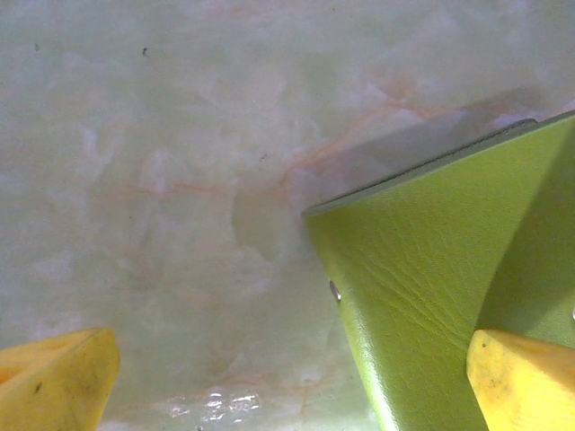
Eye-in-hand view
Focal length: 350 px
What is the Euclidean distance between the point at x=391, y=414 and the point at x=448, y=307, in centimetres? roughly 3.2 centimetres
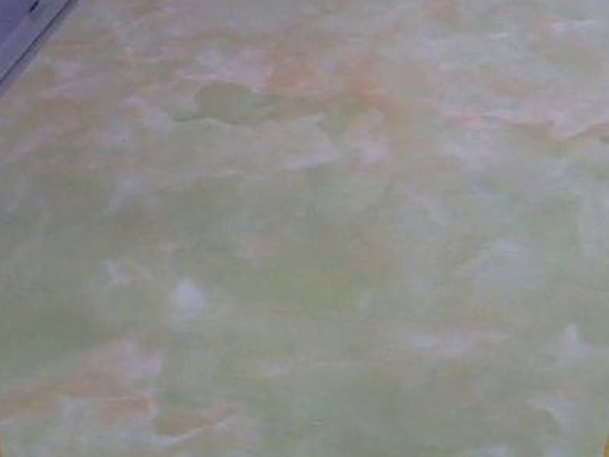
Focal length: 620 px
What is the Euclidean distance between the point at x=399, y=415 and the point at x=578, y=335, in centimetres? roughly 5.6 centimetres
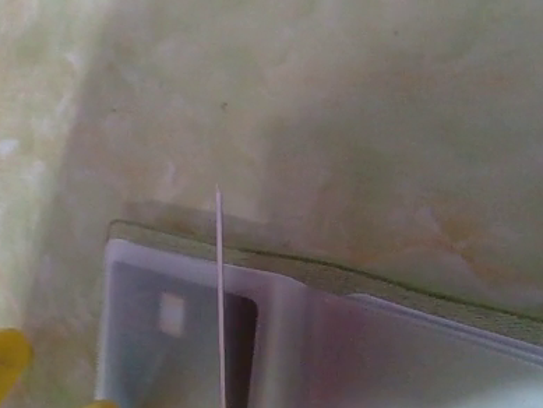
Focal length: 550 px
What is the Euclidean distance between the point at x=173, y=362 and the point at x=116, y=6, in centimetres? roughly 12.0 centimetres
